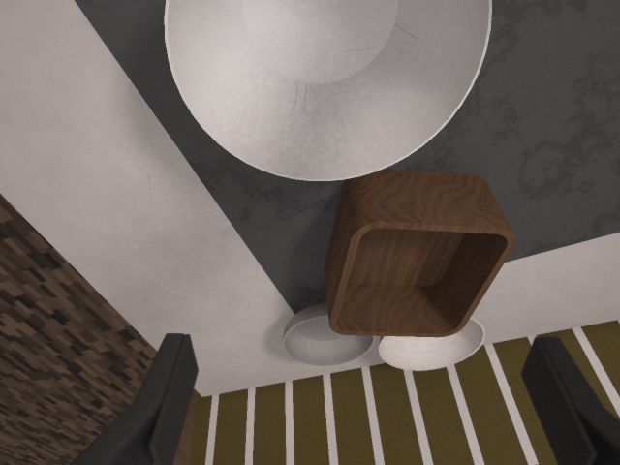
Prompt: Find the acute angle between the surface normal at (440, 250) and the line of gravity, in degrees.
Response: 0

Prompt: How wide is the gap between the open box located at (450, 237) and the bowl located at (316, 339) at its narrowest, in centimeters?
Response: 1.7

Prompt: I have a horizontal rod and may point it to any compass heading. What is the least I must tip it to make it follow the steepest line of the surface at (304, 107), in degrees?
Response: 58

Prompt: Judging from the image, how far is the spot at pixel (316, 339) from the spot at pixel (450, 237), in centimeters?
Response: 22.9

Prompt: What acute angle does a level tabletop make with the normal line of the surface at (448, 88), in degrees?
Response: 23

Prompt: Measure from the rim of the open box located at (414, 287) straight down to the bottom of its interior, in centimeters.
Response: 6.5

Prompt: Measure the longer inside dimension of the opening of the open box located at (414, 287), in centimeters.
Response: 15.0

